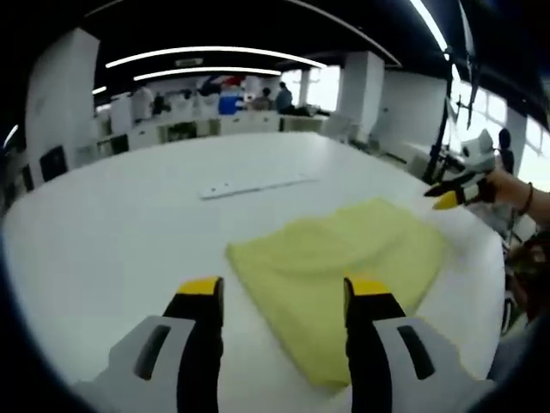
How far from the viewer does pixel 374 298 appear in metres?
0.078

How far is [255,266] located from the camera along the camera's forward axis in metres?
0.208

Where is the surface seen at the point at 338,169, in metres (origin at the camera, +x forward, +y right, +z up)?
(0.541, 0.173, 0.100)

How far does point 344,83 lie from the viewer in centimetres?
366.8

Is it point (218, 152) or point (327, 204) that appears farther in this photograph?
point (218, 152)

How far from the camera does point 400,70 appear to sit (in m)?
3.029

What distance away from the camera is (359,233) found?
27.4 centimetres

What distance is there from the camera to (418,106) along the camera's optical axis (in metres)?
3.007

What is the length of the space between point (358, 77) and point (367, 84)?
0.303 meters

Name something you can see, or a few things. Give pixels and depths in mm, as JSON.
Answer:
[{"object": "white table", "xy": [129, 224], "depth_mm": 242}, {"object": "thin white strip", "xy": [251, 182], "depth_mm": 408}, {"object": "folded pale yellow garment", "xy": [344, 258], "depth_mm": 226}]

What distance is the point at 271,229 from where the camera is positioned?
0.279 metres

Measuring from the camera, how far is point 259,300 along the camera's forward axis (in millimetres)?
170

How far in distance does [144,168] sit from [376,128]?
4869 millimetres

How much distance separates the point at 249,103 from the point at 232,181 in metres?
4.650

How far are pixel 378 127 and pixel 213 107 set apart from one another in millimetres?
4073

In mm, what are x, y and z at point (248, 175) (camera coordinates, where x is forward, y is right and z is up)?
(445, -82, 67)

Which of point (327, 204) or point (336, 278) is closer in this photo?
point (336, 278)

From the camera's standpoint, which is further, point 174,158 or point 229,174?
point 174,158
